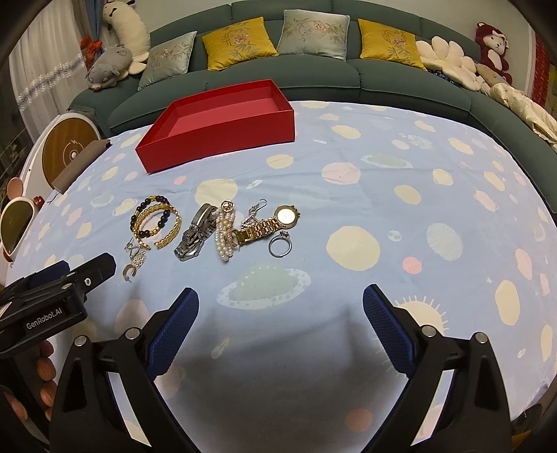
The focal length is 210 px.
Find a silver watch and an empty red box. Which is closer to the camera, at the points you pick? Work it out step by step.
Silver watch: at (195, 233), depth ≈ 19.0 cm
Empty red box: at (223, 129), depth ≈ 26.3 cm
Comparison: 19.0 < 26.3
Closer to the camera: silver watch
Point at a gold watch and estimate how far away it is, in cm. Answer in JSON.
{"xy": [275, 223], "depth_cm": 19.8}
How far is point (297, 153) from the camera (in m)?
0.275
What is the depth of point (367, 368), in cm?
11.5
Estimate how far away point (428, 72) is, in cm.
76.5
